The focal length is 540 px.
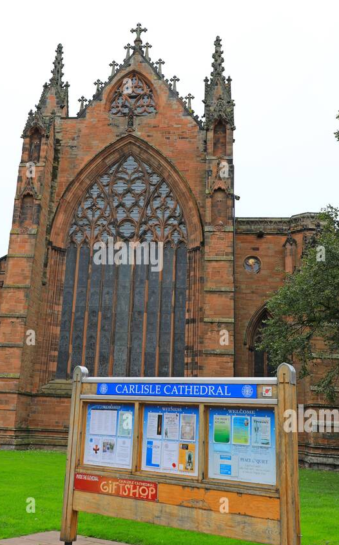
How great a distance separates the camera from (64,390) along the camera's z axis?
21806 mm

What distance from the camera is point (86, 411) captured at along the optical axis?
683 cm

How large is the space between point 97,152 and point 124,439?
66.3 ft

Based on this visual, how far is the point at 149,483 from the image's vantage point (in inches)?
237

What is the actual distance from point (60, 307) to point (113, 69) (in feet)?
40.1

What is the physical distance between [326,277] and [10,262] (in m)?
12.9

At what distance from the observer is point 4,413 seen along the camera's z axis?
66.2 ft

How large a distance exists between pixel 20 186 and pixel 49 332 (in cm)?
642

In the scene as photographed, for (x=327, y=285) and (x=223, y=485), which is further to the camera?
(x=327, y=285)

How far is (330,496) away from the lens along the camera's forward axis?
1195 cm

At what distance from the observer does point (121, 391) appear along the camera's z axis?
6518 millimetres

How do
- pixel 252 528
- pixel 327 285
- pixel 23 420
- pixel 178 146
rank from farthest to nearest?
pixel 178 146
pixel 23 420
pixel 327 285
pixel 252 528

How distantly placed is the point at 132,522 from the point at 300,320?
9769mm

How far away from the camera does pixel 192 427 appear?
6051 mm

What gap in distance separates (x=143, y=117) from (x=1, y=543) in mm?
21868

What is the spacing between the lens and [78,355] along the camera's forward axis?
2265 centimetres

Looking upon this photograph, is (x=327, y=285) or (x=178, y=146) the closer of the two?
(x=327, y=285)

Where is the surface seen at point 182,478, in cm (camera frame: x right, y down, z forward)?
(13, 224, 586)

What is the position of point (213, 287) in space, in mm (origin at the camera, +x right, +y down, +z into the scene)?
(1662, 592, 20868)

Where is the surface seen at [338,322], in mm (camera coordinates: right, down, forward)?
(4695, 1394, 15574)

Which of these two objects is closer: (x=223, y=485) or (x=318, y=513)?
(x=223, y=485)

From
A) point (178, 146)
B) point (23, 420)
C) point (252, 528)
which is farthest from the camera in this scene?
point (178, 146)

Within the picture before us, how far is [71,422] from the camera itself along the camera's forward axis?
6.77 metres
